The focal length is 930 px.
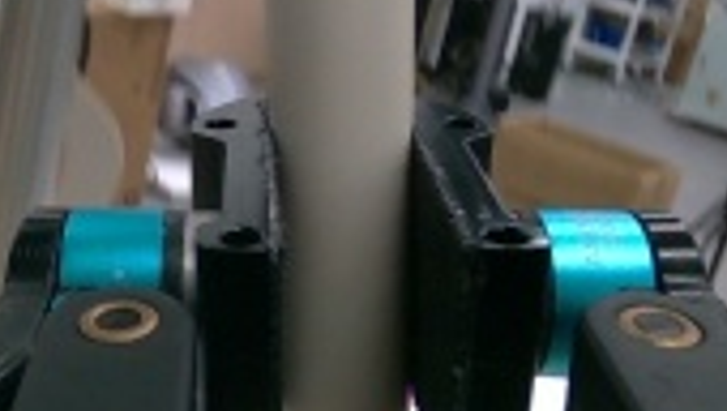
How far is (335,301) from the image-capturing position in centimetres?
9.2

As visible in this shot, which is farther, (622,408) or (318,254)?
(318,254)

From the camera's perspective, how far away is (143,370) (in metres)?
0.065

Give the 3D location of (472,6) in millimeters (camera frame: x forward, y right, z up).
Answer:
(4202, 473, 894)

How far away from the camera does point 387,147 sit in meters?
0.091

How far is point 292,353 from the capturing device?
0.303ft

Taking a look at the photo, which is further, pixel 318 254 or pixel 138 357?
pixel 318 254

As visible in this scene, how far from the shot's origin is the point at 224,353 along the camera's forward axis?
80mm

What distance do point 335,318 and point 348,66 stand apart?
25 mm

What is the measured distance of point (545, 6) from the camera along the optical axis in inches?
177.04

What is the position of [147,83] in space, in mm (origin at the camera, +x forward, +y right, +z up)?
(2071, -497, 279)

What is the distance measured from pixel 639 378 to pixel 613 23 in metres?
6.011

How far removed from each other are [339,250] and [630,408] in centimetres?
3.4

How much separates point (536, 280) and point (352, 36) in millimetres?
27

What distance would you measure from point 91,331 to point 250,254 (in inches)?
0.60

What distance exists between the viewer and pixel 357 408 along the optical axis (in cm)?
9.2

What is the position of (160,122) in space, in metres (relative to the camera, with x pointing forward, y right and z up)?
(2.589, -0.582, 0.237)

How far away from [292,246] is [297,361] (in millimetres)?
11

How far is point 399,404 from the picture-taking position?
0.094 m

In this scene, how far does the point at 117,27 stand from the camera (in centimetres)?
192.9
